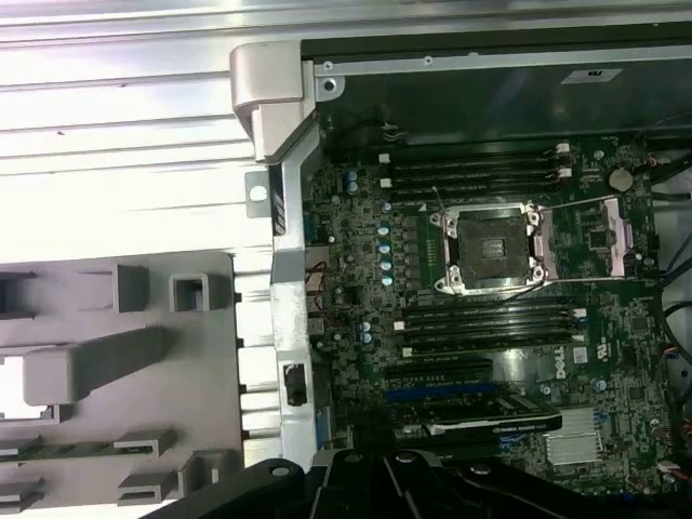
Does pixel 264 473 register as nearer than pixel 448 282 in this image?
Yes

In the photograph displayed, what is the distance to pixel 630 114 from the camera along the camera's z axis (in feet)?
1.050

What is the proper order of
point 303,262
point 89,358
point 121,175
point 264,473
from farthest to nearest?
1. point 121,175
2. point 89,358
3. point 303,262
4. point 264,473

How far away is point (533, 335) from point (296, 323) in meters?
0.237

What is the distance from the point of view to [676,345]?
13.73 inches

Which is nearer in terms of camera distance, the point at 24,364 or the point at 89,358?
the point at 24,364

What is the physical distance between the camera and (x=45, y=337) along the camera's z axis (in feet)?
1.183

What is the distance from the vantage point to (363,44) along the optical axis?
0.690ft

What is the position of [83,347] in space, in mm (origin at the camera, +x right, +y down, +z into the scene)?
(-150, 47, 243)

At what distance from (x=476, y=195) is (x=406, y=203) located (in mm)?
60

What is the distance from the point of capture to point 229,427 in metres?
0.363

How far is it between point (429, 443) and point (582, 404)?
13.2 centimetres

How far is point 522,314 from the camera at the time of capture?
357 millimetres

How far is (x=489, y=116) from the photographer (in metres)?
0.311

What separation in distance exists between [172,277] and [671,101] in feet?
1.259

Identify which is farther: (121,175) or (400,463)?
(121,175)

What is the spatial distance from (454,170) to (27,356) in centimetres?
32.1

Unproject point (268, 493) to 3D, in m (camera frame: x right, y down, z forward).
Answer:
(-0.018, 0.054, 0.100)

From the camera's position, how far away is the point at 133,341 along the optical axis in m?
0.313

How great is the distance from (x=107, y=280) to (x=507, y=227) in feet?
1.126

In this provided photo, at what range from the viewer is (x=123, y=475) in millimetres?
358

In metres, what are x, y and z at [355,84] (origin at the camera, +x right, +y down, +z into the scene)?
(0.005, -0.096, 0.226)

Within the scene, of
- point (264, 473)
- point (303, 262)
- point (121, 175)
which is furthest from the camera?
point (121, 175)
